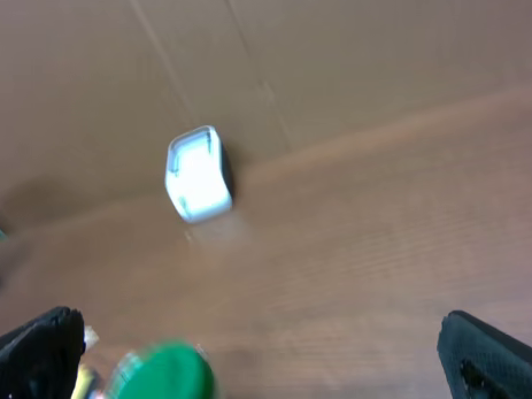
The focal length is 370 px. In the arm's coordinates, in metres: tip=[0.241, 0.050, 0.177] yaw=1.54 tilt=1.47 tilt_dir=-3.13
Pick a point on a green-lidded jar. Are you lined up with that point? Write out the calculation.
Green-lidded jar: at (166, 371)
Going straight down, the gripper lands: below the picture
Error right in the picture ~ -0.116 m
Error up in the picture ~ 0.083 m
Picture right, in the arm's axes = (cos(yaw), sin(yaw)) = (cos(1.54), sin(1.54)) = (0.031, 1.000)
Picture up, in the arm's axes = (-sin(yaw), cos(yaw)) = (-1.000, 0.031)
Move = error right * picture right + error up * picture up = -0.116 * (0.031, 1.000) + 0.083 * (-1.000, 0.031) = (-0.087, -0.113) m
Target = tip + move = (0.241, 0.050) + (-0.087, -0.113) = (0.154, -0.063) m
Length of the move = sqrt((-0.087)**2 + (-0.113)**2) = 0.143 m
Lined up (within 0.02 m)? 0.143 >= 0.02, so no
